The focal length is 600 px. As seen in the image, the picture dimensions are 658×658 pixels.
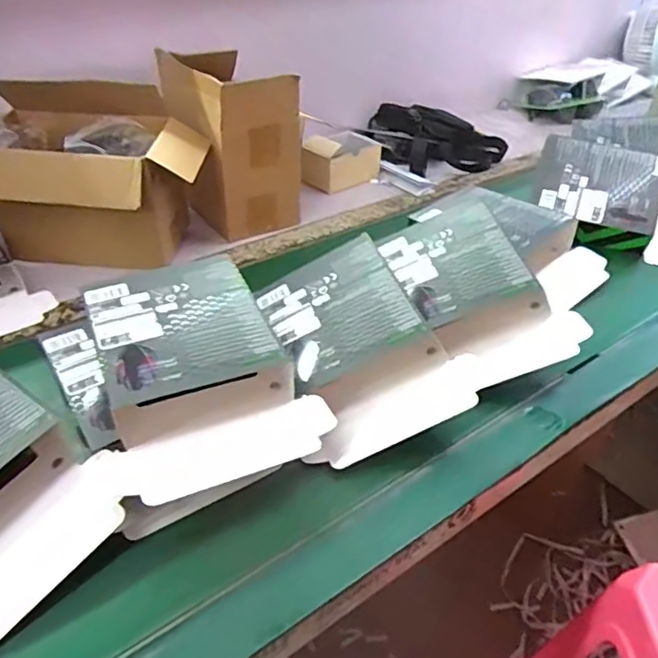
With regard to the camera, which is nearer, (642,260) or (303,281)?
(303,281)

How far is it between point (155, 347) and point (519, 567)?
42.89 inches

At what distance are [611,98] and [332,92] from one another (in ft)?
2.421

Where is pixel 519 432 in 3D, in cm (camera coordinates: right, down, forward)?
(19.5, 10.6, 60.9)

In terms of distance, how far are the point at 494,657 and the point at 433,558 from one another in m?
0.224

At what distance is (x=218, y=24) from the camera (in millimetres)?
1384

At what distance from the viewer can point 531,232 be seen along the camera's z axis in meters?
0.837

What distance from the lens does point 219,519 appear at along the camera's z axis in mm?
534

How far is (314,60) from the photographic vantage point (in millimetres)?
1618

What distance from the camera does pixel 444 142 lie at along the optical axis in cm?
116.3

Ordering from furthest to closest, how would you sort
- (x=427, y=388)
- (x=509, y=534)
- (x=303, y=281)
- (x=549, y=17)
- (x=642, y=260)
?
(x=549, y=17), (x=509, y=534), (x=642, y=260), (x=303, y=281), (x=427, y=388)

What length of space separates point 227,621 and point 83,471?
173 millimetres

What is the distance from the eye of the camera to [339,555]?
0.501m

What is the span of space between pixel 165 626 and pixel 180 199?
0.600m

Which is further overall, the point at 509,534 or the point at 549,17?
the point at 549,17

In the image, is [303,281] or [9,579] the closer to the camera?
[9,579]

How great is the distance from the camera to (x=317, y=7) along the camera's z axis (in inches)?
60.15

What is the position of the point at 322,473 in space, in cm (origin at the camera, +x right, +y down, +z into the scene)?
(-0.6, 13.8, 57.1)

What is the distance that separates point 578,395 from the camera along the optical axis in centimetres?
67.0

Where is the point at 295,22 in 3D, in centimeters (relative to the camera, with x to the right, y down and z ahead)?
(-8.5, -78.7, 153.1)

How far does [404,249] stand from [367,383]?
0.225m

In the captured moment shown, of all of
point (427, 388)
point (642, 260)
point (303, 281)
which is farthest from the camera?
point (642, 260)

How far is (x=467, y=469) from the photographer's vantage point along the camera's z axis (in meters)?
0.568
